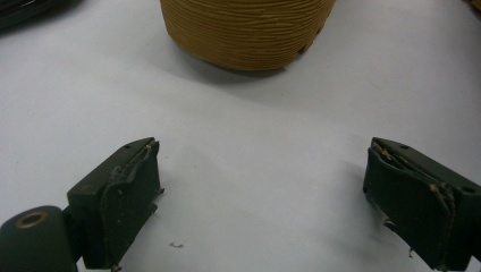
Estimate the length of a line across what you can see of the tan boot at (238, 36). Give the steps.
Actual size ≈ 7.3 cm
Edges: (170, 36), (315, 36)
Size in the image = 315 - 170 = 145 px
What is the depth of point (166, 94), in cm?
12.4
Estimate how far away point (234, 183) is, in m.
0.103
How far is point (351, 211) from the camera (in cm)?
9.7
